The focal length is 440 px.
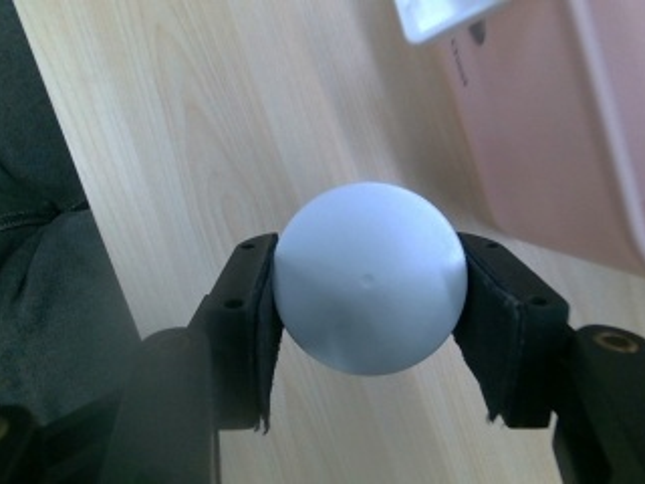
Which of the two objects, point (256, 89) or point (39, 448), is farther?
point (256, 89)

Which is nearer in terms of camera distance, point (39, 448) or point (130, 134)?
point (39, 448)

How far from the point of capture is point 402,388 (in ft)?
0.76

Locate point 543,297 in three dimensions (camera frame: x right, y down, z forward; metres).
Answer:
(0.036, 0.009, 0.071)

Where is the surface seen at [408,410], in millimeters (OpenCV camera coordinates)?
(46, 90, 234)

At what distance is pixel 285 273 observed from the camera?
0.08 meters

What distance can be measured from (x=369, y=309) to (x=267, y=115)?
16.9 centimetres

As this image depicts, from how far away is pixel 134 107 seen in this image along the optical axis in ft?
0.75

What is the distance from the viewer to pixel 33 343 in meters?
0.30

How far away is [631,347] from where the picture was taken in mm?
64

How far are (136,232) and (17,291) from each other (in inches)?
5.62

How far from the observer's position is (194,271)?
23.6cm

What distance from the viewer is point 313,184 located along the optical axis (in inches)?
8.90

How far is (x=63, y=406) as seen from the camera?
12.02 inches

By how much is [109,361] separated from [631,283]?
323 mm

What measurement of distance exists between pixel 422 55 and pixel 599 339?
0.18 metres

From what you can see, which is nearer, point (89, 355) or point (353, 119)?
point (353, 119)
